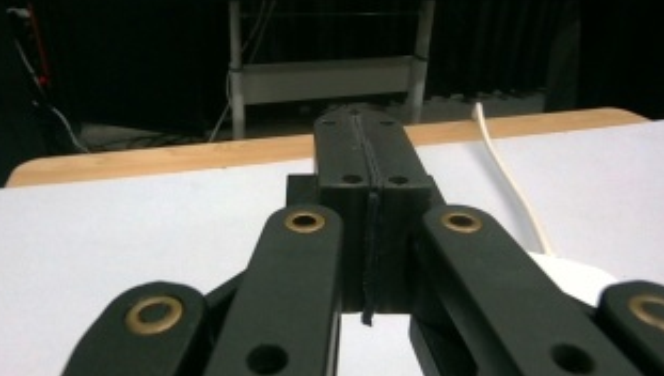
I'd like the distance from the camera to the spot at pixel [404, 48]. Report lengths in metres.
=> 2.41
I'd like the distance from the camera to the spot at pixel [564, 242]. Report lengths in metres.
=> 0.36
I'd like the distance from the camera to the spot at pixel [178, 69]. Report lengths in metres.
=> 1.97
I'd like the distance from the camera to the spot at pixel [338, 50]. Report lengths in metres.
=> 2.33
